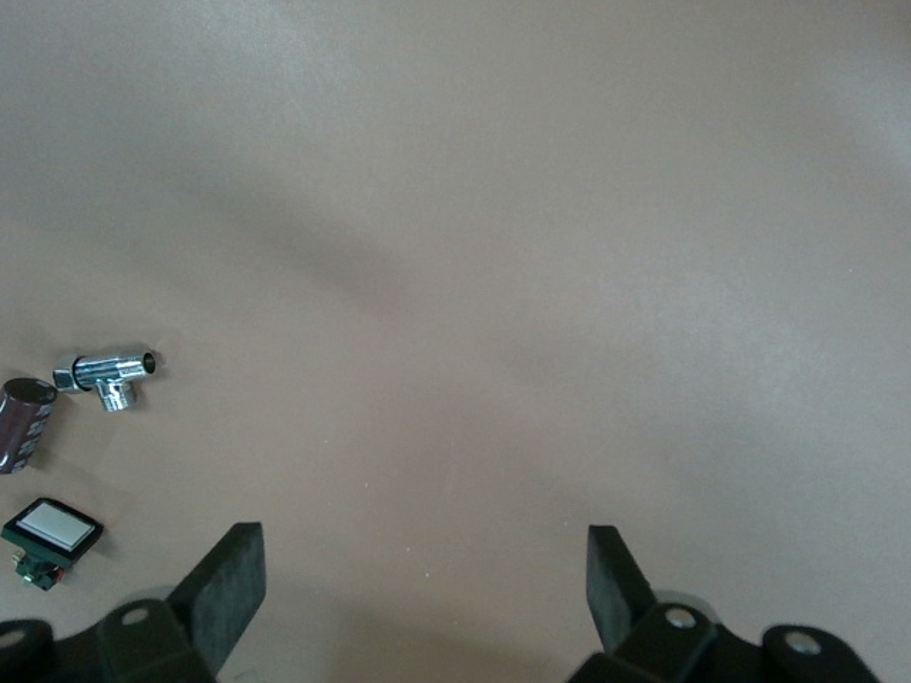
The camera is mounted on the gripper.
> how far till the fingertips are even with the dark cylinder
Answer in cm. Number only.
19.4
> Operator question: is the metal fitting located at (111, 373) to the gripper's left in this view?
Yep
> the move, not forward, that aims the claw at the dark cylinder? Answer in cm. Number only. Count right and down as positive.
-27.3, -1.2
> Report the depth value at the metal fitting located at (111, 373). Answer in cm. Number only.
35.5
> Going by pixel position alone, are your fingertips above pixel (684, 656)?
Yep
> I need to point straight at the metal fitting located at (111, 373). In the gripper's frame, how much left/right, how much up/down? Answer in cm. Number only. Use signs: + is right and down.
-21.6, -2.9
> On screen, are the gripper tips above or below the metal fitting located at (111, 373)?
Below
